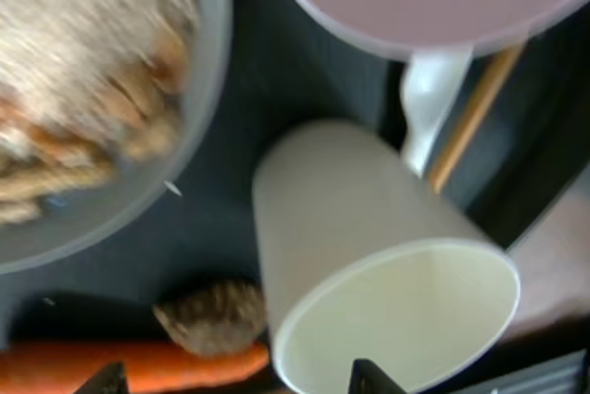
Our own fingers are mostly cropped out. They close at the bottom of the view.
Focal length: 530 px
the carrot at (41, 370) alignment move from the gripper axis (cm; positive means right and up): (-9, -10)
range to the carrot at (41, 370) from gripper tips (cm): 17
